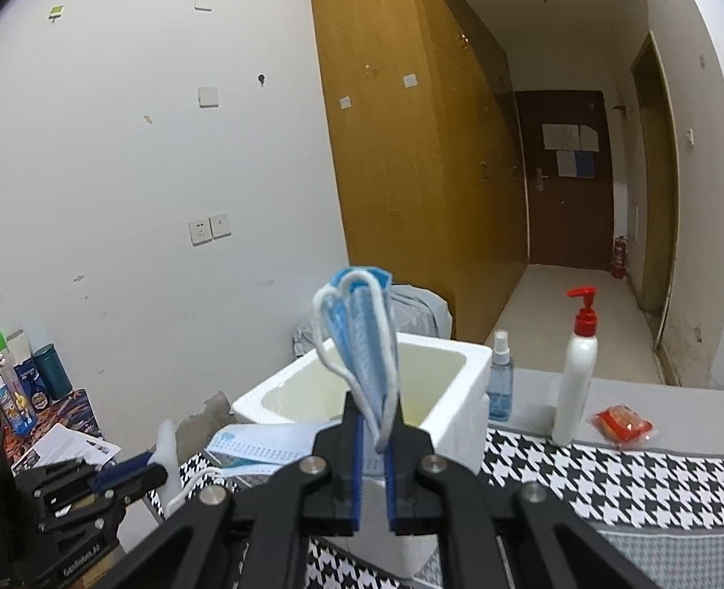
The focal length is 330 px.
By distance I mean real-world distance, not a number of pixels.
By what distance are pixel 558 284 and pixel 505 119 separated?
1.67 meters

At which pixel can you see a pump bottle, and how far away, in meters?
[577,380], 0.294 meters

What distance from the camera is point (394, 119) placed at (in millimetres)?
1331

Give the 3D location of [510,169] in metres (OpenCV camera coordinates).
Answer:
(1.292, -1.124, 2.520)

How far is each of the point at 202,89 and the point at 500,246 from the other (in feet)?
7.03

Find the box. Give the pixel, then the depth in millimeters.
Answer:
(455,411), 213 millimeters

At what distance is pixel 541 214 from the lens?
3264 millimetres

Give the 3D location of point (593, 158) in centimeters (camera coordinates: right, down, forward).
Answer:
(248.4, -153.6, 265.3)

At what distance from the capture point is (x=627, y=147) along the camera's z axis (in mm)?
2210

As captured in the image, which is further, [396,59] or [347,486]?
[396,59]

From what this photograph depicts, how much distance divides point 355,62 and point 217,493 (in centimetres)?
173.0

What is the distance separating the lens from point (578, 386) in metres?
0.29

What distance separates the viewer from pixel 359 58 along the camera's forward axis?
1293mm

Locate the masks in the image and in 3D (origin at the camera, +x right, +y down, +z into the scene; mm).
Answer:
(363, 321), at (0, 8, 100)

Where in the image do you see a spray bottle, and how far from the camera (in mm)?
[501,386], 390 mm

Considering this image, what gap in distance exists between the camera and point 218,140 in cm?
107.6

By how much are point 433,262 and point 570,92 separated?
3.02m

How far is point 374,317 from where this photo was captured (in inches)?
3.87

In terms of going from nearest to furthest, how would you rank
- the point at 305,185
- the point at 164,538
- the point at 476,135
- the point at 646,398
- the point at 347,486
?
the point at 164,538 → the point at 347,486 → the point at 646,398 → the point at 305,185 → the point at 476,135

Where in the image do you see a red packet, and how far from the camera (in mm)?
(624, 425), 292 mm

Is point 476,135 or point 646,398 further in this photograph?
point 476,135

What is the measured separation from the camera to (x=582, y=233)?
3.04 meters
